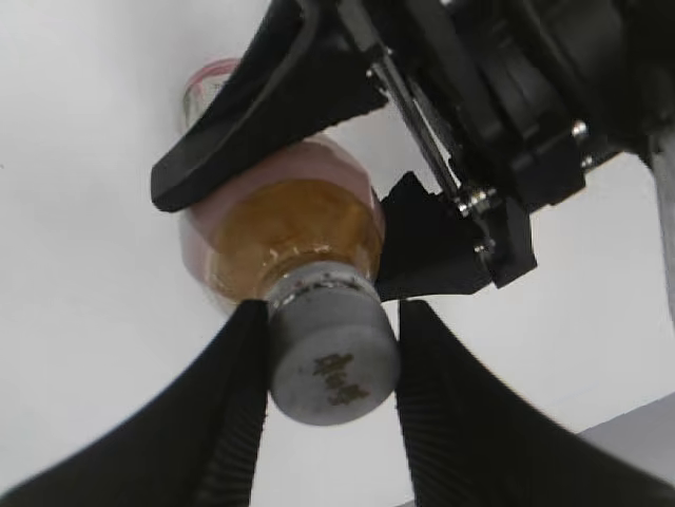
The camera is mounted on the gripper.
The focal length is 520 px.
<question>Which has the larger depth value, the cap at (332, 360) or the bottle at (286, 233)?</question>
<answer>the bottle</answer>
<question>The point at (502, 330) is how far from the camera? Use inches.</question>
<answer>17.2 in</answer>
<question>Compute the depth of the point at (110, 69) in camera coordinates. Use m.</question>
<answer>0.272 m</answer>
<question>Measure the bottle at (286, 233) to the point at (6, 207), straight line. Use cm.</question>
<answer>22.6 cm</answer>
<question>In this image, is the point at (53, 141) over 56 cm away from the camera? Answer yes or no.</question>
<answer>no</answer>
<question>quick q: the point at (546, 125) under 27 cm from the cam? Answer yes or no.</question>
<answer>yes</answer>
